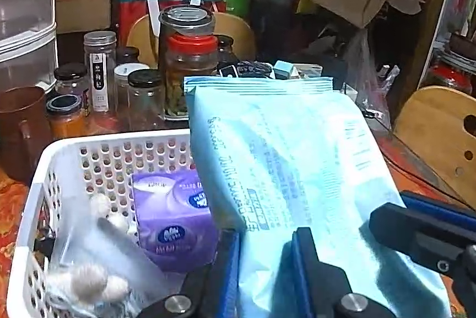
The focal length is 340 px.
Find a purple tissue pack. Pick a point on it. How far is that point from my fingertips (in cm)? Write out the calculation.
Where the fingertips would meet: at (264, 239), depth ≈ 13.1 cm
Purple tissue pack: at (174, 215), depth ≈ 26.2 cm
Forward = object depth − fingertip depth = 26.2 − 13.1 = 13.1 cm
Right of the fingertips ≈ -7.2 cm
Down from the fingertips ≈ 1.6 cm
Distance = √(forward² + right² + down²) = √(13.1² + (-7.2)² + 1.6²) = 15.0 cm
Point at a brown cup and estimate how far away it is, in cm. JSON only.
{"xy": [20, 132], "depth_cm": 35.6}
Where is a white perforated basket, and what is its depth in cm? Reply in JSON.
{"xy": [53, 187], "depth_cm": 26.8}
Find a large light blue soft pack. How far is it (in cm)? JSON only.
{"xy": [295, 176], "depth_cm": 13.9}
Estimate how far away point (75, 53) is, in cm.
83.5
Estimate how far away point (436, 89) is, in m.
0.75
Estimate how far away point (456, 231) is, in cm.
11.0
